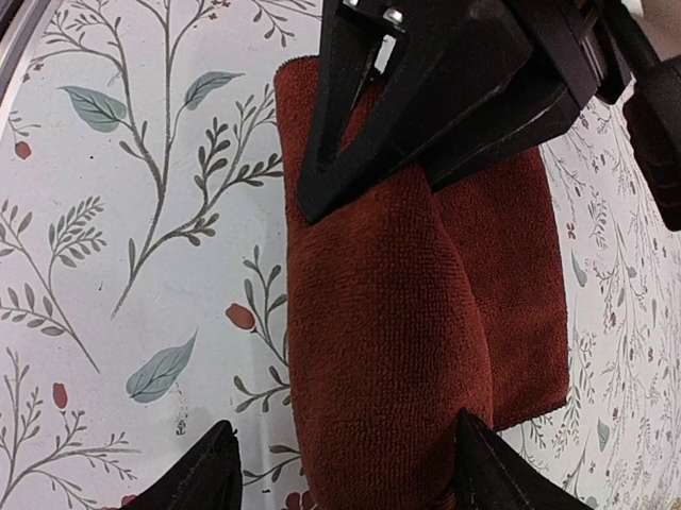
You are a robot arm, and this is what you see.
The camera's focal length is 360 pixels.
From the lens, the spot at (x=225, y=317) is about 0.116 meters away.
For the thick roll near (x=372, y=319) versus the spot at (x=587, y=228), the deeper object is the spot at (x=587, y=228).
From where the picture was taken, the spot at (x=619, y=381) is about 0.219 meters away.
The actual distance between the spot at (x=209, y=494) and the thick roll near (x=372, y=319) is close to 0.060 meters.
